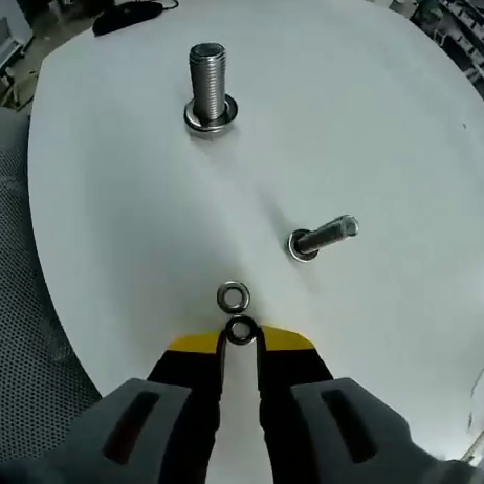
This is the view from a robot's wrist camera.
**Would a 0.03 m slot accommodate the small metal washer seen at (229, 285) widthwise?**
yes

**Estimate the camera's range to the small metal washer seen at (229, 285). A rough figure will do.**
In this image, the depth of the small metal washer seen at (229, 285) is roughly 5 in.

